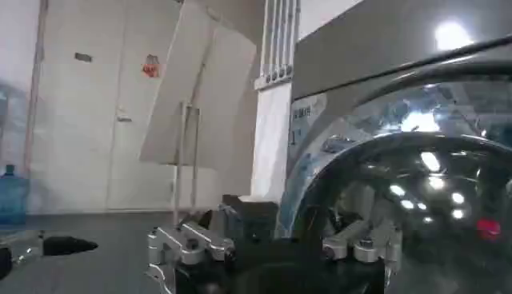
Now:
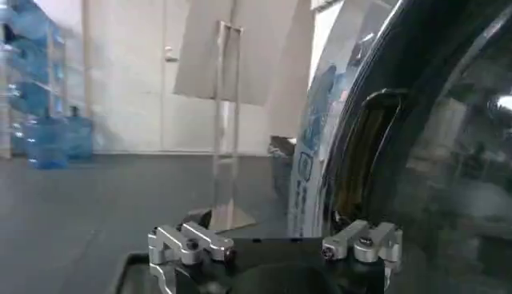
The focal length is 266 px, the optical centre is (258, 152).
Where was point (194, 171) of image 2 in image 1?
[144, 229]
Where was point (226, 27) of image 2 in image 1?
[188, 107]
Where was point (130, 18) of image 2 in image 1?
[83, 81]
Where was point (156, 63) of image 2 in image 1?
[107, 123]
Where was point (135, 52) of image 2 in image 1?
[86, 112]
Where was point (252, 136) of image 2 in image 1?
[201, 191]
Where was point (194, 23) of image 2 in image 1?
[161, 104]
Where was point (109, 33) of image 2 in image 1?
[59, 94]
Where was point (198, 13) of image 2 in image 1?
[166, 97]
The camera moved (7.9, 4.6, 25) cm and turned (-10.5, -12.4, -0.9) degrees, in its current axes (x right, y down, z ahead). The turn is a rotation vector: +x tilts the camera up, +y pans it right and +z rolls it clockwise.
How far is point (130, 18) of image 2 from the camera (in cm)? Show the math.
Same point in image 1: (83, 81)
Lens distortion: small
Corrected for the turn = (83, 81) rotated by (10.5, 12.4, 0.9) degrees = (149, 34)
Parallax in x = 149 - 130 = 19 px
Pixels from centre = 149 - 258 = -109 px
Depth = (focal length * move right - pixels from centre * move ahead) / parallax = (266 * 7.9 - (-109) * 25) / 19 = (2101.4 - (-2725)) / 19 = 4826.4 / 19 = 254.0 cm
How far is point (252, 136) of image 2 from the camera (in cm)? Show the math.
Same point in image 1: (201, 191)
Lens distortion: small
Corrected for the turn = (201, 191) rotated by (10.5, 12.4, 0.9) degrees = (260, 141)
Parallax in x = 260 - 252 = 8 px, too small to triangulate
Estimated depth: about 287.7 cm
